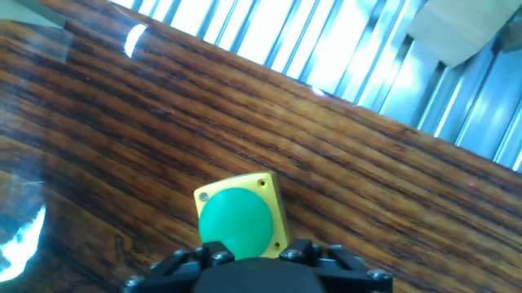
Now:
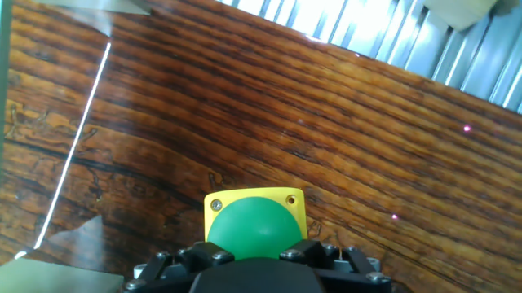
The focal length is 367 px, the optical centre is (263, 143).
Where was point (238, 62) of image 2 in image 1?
[167, 91]
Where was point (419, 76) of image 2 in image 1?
[399, 123]
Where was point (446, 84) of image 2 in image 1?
[435, 136]
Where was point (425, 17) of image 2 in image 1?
[408, 49]
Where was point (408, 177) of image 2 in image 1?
[383, 258]
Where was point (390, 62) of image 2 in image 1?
[360, 103]
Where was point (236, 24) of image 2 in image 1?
[168, 45]
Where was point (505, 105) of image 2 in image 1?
[515, 168]
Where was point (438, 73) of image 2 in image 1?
[424, 121]
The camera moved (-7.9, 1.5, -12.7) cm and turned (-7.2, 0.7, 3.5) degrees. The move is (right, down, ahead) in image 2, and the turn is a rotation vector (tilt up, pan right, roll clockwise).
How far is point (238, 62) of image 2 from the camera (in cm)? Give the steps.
Same point in image 1: (167, 91)
Lens distortion: small
With the camera's turn undone = (167, 91) rotated by (7.2, -0.7, -3.5) degrees = (155, 49)
Shift in x = 155 - 238 = -83 px
Pixels from centre = 155 - 263 = -108 px
Depth = (focal length * move right - pixels from centre * move ahead) / shift = (367 * (-7.9) - (-108) * (-12.7)) / (-83) = (-2899.3 - 1371.6) / (-83) = -4270.9 / (-83) = 51.5 cm
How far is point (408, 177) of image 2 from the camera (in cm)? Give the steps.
Same point in image 1: (383, 258)
Lens distortion: small
With the camera's turn undone = (383, 258) rotated by (7.2, -0.7, -3.5) degrees = (380, 202)
Shift in x = 380 - 408 = -28 px
Pixels from centre = 380 - 263 = 117 px
Depth = (focal length * move right - pixels from centre * move ahead) / shift = (367 * (-7.9) - 117 * (-12.7)) / (-28) = (-2899.3 - (-1485.9)) / (-28) = -1413.4 / (-28) = 50.5 cm
